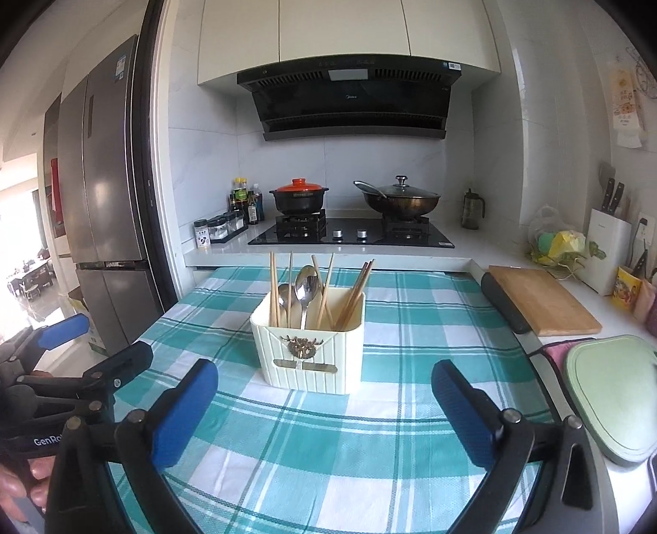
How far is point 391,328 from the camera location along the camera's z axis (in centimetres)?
52.0

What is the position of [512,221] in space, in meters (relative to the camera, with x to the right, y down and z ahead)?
(0.691, -0.183, 0.783)

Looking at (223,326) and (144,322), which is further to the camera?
(144,322)

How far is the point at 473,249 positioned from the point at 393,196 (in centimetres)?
34.1

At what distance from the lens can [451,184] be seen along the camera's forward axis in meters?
1.173

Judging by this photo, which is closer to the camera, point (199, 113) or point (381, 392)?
point (381, 392)

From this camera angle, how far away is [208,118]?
94.6 cm

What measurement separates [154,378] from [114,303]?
1.023 metres

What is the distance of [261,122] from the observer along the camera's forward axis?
1.084 metres

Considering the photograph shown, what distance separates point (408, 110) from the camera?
0.964 meters

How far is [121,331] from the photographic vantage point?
108.3 centimetres

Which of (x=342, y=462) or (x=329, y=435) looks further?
(x=329, y=435)

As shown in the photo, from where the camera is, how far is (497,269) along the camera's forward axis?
0.598 meters

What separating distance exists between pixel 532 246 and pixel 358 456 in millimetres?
898

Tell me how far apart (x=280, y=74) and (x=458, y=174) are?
3.129 ft

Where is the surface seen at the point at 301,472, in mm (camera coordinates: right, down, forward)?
(-32, 248, 240)

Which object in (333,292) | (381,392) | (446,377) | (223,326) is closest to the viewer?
(446,377)

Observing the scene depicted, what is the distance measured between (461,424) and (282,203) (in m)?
1.024

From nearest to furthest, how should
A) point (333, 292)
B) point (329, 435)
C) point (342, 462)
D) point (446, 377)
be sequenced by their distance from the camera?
point (446, 377) → point (342, 462) → point (329, 435) → point (333, 292)

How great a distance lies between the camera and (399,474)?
229 millimetres

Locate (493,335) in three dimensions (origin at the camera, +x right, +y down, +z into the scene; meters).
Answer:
(0.357, 0.141, 0.462)

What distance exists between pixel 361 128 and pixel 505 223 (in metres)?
0.748

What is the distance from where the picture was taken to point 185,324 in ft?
1.803
